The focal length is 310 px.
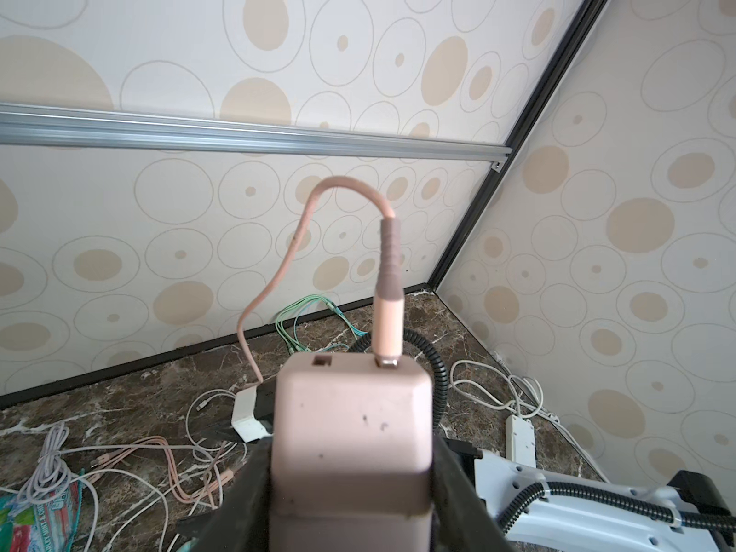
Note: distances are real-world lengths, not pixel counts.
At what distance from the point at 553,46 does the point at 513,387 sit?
0.73m

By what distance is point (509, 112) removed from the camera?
748mm

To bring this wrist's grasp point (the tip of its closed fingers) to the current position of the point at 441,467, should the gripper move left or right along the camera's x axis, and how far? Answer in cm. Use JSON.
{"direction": "right", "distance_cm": 2.6}

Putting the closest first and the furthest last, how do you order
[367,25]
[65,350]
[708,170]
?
[367,25]
[65,350]
[708,170]

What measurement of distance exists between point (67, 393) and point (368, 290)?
2.226 ft

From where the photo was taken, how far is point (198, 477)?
0.47m

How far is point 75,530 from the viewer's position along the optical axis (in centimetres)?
37.6

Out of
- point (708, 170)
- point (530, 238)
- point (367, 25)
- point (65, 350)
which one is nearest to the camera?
point (367, 25)

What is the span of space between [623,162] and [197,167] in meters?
0.81

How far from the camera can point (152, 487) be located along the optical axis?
1.455 feet

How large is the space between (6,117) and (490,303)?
3.301 feet

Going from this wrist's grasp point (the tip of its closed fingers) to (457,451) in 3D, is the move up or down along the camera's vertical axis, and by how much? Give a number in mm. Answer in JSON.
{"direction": "down", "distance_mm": 118}

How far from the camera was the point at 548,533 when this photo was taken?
0.28 metres

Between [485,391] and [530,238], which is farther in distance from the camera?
[530,238]

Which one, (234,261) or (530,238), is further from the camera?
(530,238)

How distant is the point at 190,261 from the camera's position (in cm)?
53.1

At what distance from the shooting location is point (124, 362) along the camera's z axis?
57.3 cm

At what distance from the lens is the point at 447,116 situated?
2.125 feet

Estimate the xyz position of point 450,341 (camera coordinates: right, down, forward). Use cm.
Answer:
(22.7, 17.1, 88.0)

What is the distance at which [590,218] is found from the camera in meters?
0.72

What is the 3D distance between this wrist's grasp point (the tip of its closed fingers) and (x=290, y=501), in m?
0.02

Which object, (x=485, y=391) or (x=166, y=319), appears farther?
(x=485, y=391)

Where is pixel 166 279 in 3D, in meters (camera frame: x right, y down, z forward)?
(-0.358, 0.006, 0.523)

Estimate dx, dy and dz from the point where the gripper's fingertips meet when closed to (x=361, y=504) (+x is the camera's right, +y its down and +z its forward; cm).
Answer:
(0.5, 0.1, -1.9)

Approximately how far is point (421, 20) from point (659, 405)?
2.757ft

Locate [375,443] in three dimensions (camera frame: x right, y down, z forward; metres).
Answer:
(0.002, 0.038, 0.075)

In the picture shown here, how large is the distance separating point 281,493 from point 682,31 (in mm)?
884
